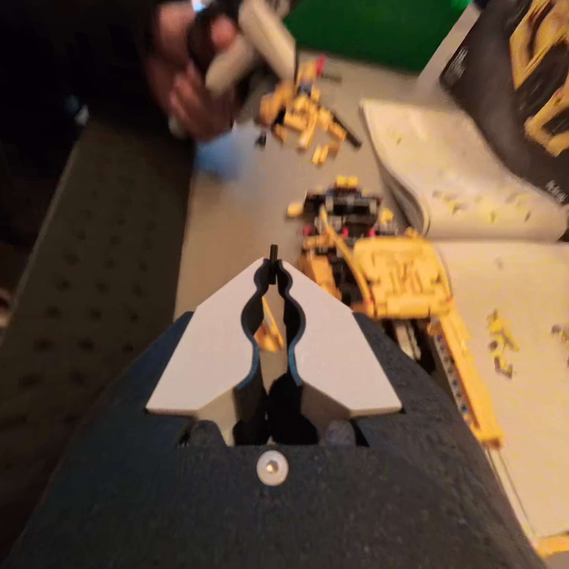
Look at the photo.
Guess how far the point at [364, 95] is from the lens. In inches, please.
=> 16.3 inches
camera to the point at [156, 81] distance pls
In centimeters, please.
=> 24.6 centimeters
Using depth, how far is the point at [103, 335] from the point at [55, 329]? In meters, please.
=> 0.029 meters
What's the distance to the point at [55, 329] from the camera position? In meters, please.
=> 0.168 meters
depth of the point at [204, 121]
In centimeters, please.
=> 23.6 centimeters
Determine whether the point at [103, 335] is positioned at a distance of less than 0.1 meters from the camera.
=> no
